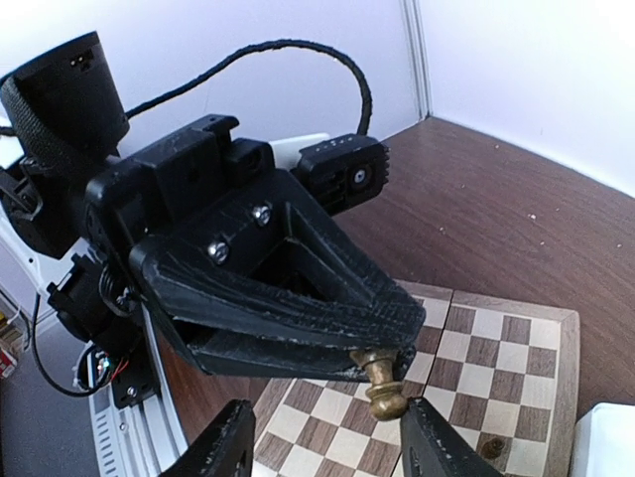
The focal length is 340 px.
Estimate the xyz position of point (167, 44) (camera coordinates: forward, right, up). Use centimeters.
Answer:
(43.1, -24.4, 30.0)

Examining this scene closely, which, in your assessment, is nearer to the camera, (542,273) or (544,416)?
(544,416)

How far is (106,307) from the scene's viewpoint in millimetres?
332

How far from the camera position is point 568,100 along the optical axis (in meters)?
0.447

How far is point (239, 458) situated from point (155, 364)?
36.5 cm

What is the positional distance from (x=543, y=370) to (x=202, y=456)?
11.82 inches

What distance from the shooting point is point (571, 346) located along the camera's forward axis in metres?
0.250

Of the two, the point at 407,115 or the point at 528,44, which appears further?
the point at 407,115

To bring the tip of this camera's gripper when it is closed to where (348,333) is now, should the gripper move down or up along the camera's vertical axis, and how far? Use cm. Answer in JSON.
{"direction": "up", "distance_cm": 2.9}

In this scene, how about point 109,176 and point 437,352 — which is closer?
point 109,176

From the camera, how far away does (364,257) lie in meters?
0.106

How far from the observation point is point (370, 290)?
9.8cm

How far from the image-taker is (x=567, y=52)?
398mm

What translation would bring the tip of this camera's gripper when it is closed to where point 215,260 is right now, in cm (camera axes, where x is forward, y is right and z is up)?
(0.7, -3.4, 4.7)

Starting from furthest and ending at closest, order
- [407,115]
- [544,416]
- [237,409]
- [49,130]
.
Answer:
[407,115] → [544,416] → [49,130] → [237,409]

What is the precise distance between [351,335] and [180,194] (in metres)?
0.070

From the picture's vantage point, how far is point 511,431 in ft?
0.703

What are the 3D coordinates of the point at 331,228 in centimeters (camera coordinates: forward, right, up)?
(11.4, 0.3, 0.3)

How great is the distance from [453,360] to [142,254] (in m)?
0.278

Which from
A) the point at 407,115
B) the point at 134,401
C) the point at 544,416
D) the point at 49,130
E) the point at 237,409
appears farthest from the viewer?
the point at 407,115

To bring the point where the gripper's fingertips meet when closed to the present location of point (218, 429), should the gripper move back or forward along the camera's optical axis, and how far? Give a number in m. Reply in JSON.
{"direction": "back", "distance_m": 0.020}

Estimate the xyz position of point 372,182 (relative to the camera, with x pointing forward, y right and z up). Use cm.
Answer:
(18.8, 2.8, 3.0)

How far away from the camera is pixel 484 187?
0.493 meters

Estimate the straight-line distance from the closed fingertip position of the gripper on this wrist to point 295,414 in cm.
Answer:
21.6

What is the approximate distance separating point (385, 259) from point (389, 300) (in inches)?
13.44

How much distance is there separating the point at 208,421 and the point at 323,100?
587 mm

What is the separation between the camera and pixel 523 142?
57.8 centimetres
